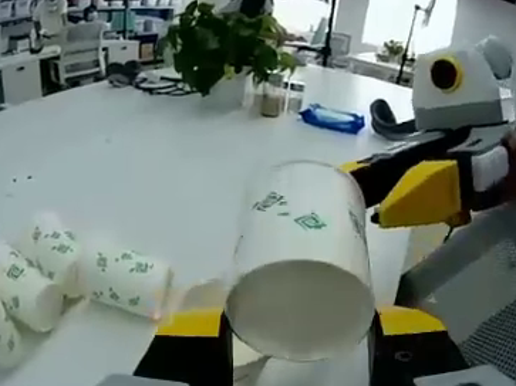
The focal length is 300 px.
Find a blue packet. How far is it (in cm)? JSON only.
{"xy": [331, 119], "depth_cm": 79.6}
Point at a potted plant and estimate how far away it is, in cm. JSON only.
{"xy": [218, 54], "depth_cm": 70.7}
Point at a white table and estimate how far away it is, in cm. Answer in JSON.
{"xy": [118, 168], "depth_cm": 46.9}
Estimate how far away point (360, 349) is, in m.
0.248
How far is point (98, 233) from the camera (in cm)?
32.4
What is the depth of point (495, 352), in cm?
19.5
